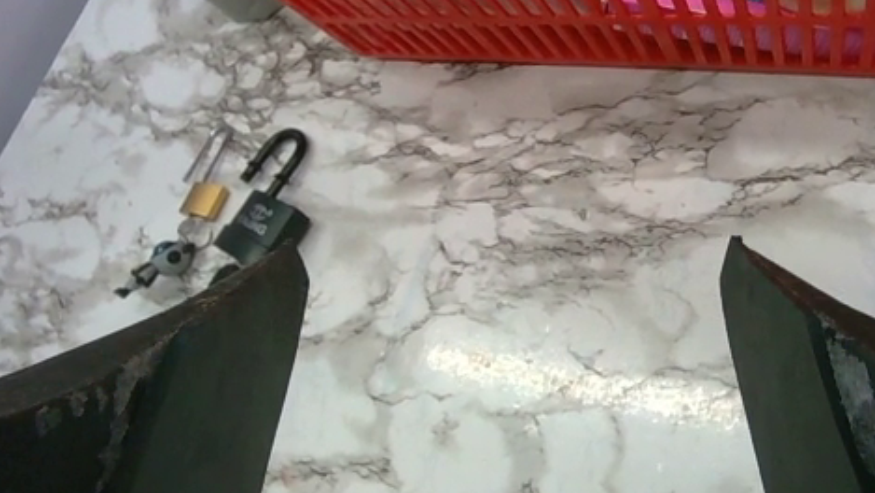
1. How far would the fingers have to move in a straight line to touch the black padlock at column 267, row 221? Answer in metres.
0.374 m
